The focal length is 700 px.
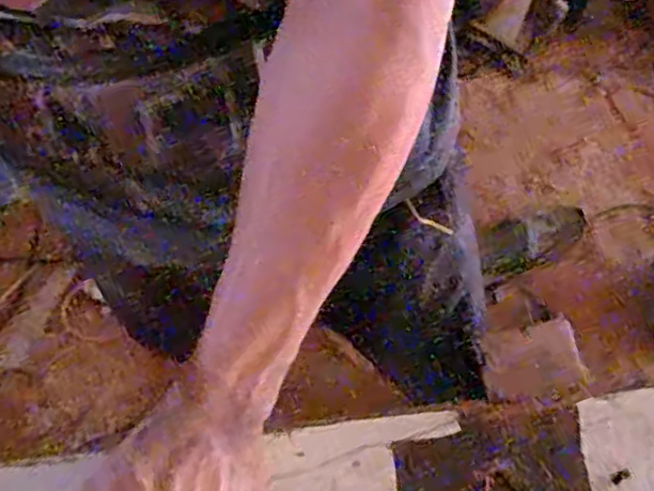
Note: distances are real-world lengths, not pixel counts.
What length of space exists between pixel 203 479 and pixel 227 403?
0.127ft

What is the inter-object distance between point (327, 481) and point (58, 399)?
157mm

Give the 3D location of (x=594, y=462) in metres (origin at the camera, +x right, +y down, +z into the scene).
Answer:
(0.161, 0.128, 0.421)

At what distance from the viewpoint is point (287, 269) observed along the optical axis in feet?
1.154

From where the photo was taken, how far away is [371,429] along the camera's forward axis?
1.419ft

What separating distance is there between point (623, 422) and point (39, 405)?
0.331 m

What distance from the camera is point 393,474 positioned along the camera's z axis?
42.5 centimetres

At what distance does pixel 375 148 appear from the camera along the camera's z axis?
0.984 feet

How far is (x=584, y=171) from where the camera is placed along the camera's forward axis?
0.450m

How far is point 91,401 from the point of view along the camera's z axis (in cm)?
38.8

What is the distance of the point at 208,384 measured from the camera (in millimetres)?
387

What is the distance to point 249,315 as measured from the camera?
1.214ft

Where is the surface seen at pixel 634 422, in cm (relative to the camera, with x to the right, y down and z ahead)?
(18.9, 10.7, 42.7)

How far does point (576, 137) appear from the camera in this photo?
44.6cm

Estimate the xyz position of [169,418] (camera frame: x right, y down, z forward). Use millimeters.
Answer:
(-81, 89, 388)
